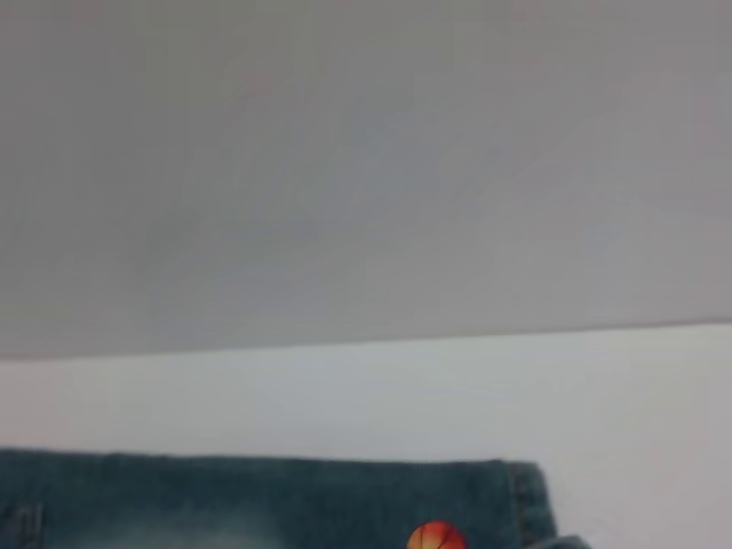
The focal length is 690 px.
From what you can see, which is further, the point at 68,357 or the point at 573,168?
the point at 68,357

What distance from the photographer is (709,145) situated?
1.204ft

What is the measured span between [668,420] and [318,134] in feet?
0.811

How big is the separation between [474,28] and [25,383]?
368 millimetres

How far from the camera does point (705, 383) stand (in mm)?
407

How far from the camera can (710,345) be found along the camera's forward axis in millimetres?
436

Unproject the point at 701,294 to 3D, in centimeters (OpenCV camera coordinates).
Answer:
(20.5, 1.1, 43.7)

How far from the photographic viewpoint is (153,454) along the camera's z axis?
40.0cm

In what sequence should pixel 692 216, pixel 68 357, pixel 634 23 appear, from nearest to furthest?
pixel 634 23 → pixel 692 216 → pixel 68 357

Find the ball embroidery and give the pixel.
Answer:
(437, 535)

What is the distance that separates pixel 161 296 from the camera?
0.449 metres

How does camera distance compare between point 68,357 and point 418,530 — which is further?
point 68,357

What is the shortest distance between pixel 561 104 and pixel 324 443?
22.4 centimetres

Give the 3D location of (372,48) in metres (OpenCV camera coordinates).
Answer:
(-0.001, -0.111, 0.338)

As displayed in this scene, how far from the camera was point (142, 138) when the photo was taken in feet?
1.221

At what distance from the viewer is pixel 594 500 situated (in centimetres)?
34.4

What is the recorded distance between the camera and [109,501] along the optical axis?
37.1 cm

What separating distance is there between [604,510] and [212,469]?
0.674ft
